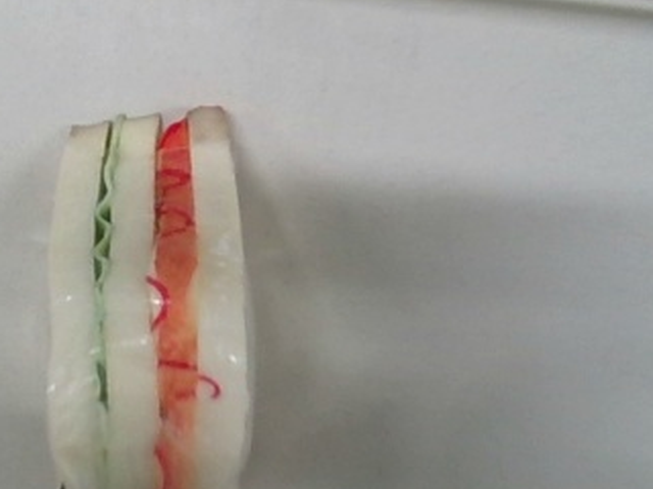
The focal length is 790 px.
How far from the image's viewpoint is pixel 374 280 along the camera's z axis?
0.821ft

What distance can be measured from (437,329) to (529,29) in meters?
0.09

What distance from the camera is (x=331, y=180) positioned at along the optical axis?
241 mm

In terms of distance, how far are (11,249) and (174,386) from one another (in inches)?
3.56

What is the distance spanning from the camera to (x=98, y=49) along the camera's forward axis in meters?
0.23

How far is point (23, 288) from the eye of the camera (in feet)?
0.78

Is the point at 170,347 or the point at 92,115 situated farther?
the point at 92,115

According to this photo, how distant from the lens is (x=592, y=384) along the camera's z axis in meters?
0.27

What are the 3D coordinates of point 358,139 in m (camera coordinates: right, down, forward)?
(0.009, -0.031, 0.239)

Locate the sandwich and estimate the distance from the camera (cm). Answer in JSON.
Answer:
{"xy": [147, 408], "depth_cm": 17.5}

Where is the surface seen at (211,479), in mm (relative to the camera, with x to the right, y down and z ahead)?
(-27, 55, 181)

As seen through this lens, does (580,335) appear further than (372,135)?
Yes

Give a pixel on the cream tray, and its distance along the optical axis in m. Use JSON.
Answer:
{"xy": [578, 208], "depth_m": 0.252}

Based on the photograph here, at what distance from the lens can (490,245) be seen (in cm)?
25.2

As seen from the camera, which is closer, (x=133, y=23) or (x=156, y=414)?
(x=156, y=414)

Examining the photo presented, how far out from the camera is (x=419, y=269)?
25.1 centimetres

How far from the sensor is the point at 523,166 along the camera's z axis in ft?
0.81

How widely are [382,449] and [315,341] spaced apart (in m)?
0.05

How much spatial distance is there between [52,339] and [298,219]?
90 mm
